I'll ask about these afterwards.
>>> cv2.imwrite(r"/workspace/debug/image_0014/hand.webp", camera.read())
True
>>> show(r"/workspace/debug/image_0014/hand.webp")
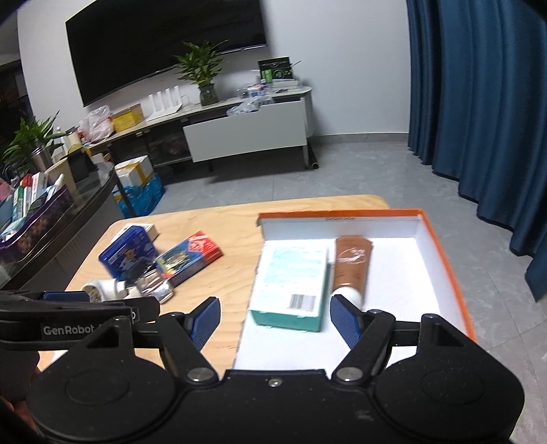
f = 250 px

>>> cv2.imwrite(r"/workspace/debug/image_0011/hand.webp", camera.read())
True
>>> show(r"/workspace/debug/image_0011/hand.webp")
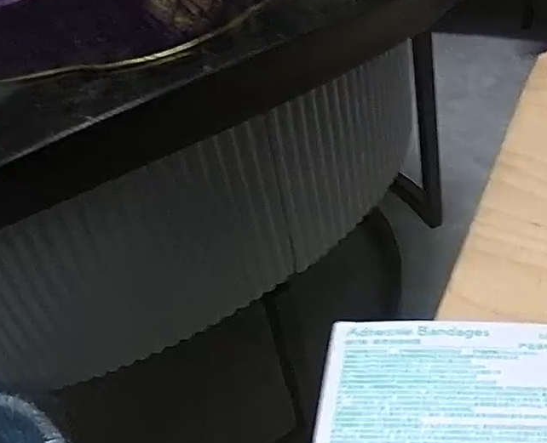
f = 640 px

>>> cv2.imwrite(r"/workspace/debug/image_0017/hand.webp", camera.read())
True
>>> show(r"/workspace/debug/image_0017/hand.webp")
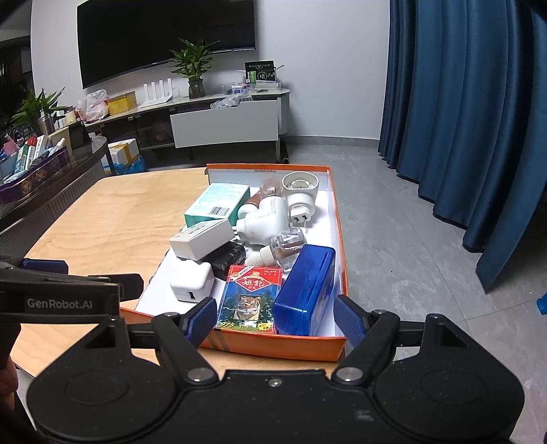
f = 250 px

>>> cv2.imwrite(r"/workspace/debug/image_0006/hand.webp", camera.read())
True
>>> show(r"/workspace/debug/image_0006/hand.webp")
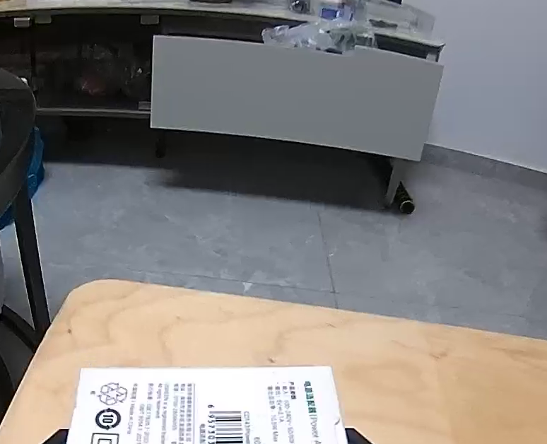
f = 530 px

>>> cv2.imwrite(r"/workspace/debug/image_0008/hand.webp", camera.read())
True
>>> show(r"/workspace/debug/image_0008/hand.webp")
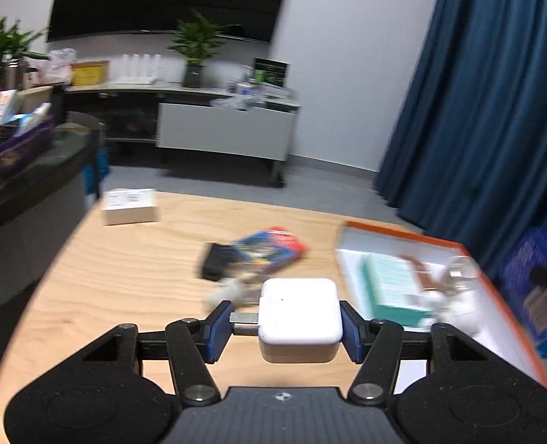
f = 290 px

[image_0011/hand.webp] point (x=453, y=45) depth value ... 131.4cm
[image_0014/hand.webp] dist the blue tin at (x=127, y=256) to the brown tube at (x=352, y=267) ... 30.7cm
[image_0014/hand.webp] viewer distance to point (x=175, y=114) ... 126.9cm
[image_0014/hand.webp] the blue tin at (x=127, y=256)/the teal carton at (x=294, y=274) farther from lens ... the blue tin
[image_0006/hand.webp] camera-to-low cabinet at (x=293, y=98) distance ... 107.0cm
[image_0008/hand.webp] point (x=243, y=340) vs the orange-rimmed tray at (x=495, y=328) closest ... point (x=243, y=340)
